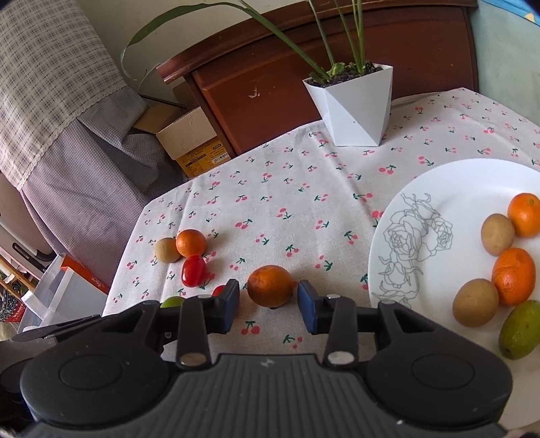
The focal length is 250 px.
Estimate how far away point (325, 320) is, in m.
0.095
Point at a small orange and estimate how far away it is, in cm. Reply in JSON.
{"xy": [190, 242], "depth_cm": 22.8}
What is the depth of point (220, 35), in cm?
22.9
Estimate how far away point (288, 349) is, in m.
0.145
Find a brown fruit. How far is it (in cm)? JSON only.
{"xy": [270, 285], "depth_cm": 15.6}
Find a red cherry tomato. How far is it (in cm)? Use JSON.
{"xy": [194, 270], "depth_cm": 21.0}
